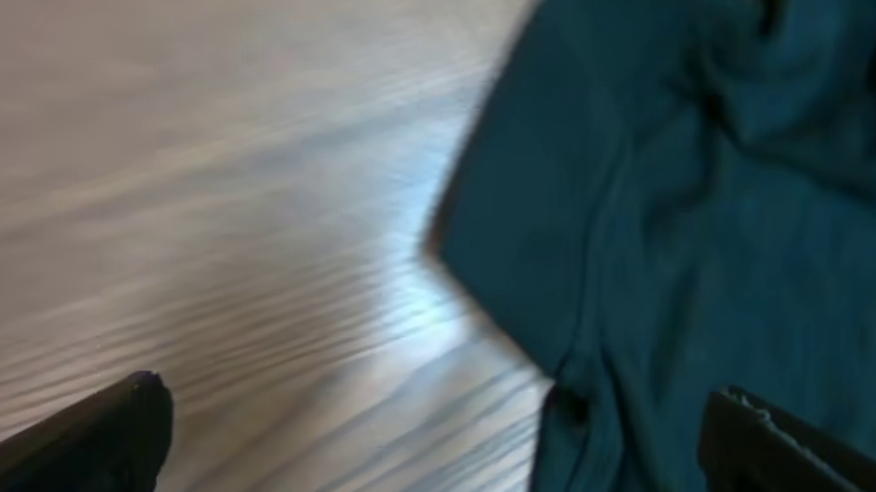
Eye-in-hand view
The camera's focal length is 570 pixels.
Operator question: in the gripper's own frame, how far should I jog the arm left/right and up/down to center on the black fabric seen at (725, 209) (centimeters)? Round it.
12 centimeters right, 4 centimeters down

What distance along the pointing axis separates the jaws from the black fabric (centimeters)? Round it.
15 centimeters

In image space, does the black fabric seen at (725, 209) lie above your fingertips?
yes

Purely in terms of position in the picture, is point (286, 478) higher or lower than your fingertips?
lower

